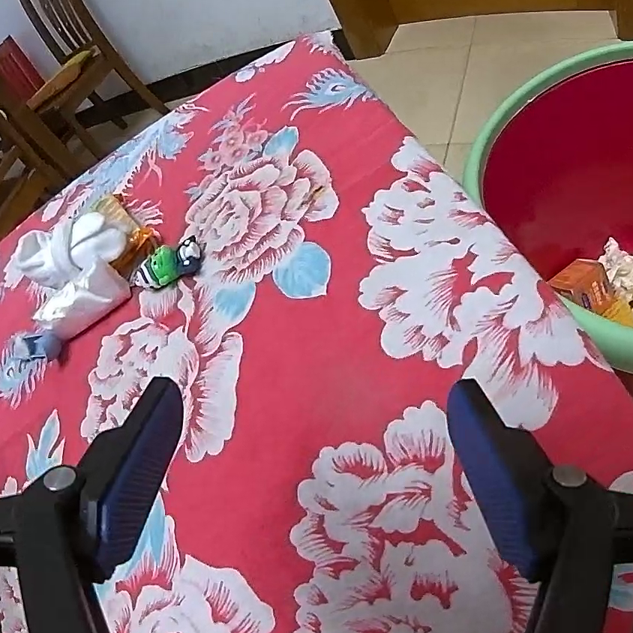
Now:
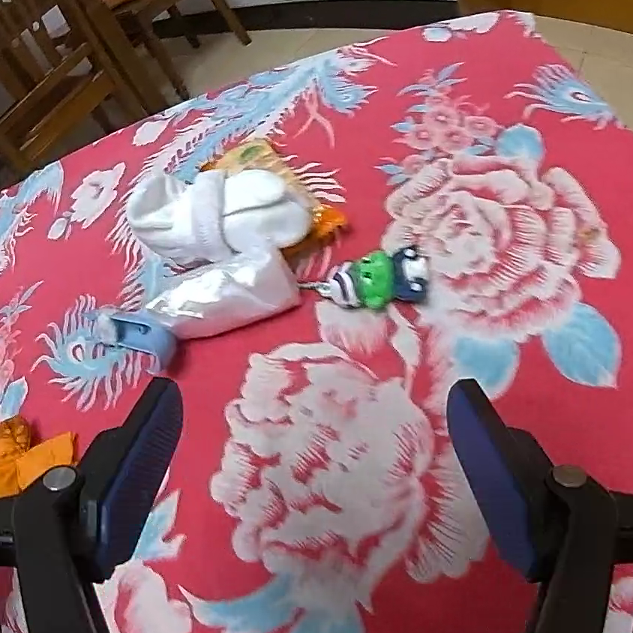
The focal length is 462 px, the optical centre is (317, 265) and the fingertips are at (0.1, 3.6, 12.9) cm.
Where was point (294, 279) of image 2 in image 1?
[124, 281]
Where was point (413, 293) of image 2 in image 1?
[186, 267]
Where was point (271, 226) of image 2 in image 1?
[99, 247]
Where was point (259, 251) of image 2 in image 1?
[92, 265]
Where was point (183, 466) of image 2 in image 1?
[66, 421]
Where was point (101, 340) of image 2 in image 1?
[21, 357]
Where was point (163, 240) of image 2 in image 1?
[40, 274]
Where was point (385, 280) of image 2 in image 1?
[166, 263]
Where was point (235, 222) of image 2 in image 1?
[78, 250]
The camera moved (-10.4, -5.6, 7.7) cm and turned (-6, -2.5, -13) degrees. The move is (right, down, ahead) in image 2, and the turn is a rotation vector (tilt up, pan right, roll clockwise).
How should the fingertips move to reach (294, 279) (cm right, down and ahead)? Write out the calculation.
In image 1: (124, 281)
Lens distortion: too large to triangulate
Estimated depth ≈ 21.9 cm
Right of the camera = (x − centre x) × depth / focal length = (294 − 317) × 21.9 / 462 = -1.1 cm
Down from the camera = (y − centre y) × depth / focal length = (279 − 265) × 21.9 / 462 = 0.7 cm
Offset = (right, down, depth) − fingertips = (-1.1, 0.7, 21.9) − (0.1, 3.6, 12.9) = (-1.2, -2.9, 9.0) cm
Would the fingertips close on that exact spot? no
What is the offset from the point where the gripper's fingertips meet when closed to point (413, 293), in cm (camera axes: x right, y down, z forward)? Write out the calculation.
In image 1: (186, 267)
Lens distortion: small
Without the rotation = (186, 267) rotated by (6, 2.5, 13) degrees = (215, 192)
Shift in x = 215 − 413 = -198 px
Pixels from centre = 215 − 317 = -102 px
Depth = (focal length × move right − pixels from centre × move ahead) / shift = (462 × (-10.4) − (-102) × 7.7) / (-198) = (-4804.8 − (-785.4)) / (-198) = -4019.4 / (-198) = 20.3 cm
Right of the camera = (x − centre x) × depth / focal length = (413 − 317) × 20.3 / 462 = 4.2 cm
Down from the camera = (y − centre y) × depth / focal length = (293 − 265) × 20.3 / 462 = 1.2 cm
Offset = (right, down, depth) − fingertips = (4.2, 1.2, 20.3) − (0.1, 3.6, 12.9) = (4.1, -2.4, 7.4) cm
Would the fingertips close on that exact spot? no
